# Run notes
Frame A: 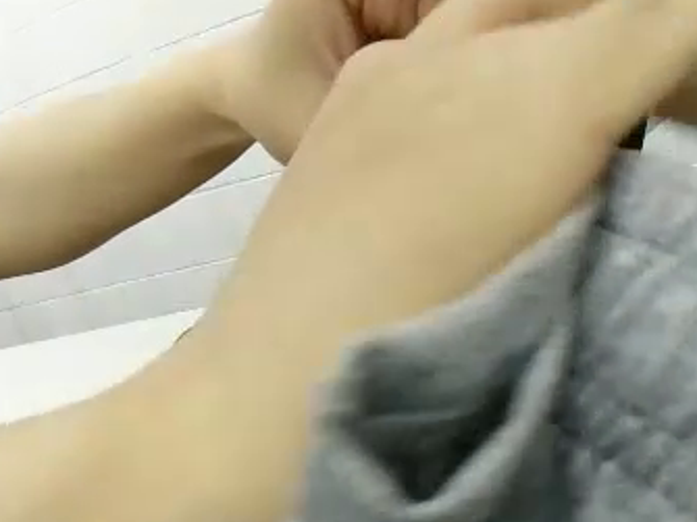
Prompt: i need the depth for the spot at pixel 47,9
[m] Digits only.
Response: 1.79

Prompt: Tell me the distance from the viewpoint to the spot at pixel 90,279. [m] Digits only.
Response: 2.07

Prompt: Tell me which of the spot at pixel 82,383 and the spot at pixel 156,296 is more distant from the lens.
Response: spot at pixel 156,296

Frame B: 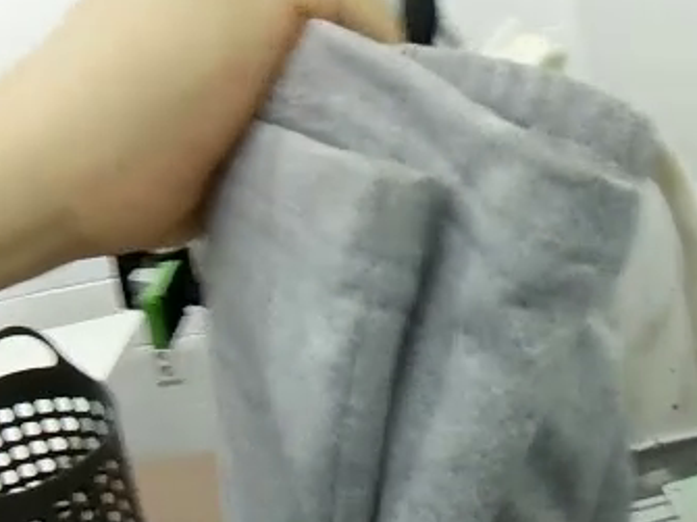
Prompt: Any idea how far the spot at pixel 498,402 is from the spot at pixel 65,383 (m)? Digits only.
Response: 0.64

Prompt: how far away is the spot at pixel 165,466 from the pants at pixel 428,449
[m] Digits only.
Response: 0.80

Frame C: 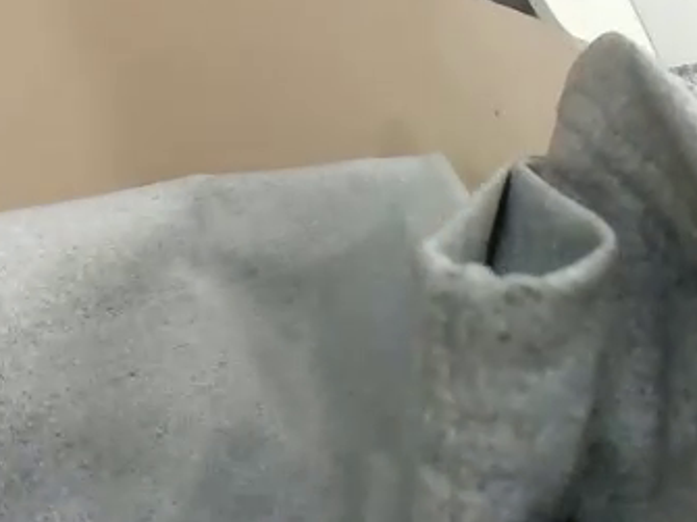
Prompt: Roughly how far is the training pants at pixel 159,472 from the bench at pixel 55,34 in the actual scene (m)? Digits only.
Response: 0.13

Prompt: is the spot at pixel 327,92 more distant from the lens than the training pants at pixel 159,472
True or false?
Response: true

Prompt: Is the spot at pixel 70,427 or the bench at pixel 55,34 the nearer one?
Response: spot at pixel 70,427

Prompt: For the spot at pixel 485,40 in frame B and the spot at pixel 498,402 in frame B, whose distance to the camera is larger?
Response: spot at pixel 485,40 in frame B

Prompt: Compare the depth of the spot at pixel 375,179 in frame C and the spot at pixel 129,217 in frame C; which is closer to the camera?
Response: spot at pixel 129,217 in frame C

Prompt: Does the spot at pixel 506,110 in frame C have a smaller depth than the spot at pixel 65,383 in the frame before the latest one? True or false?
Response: true

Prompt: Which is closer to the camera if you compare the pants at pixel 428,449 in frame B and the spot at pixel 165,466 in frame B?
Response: pants at pixel 428,449 in frame B

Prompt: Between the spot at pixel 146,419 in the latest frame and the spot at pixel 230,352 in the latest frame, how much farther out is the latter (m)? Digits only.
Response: 0.03

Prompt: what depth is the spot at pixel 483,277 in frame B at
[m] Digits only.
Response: 0.10

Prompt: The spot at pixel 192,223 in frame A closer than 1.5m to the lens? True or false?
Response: false

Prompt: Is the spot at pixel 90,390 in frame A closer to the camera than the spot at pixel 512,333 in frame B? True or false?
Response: false

